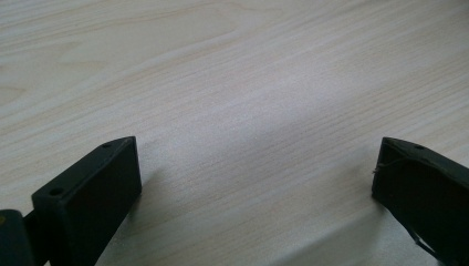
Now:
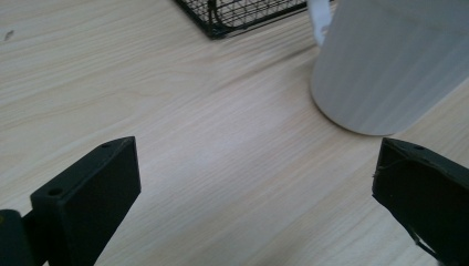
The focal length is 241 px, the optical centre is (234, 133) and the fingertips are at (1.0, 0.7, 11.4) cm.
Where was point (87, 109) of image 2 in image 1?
[178, 19]
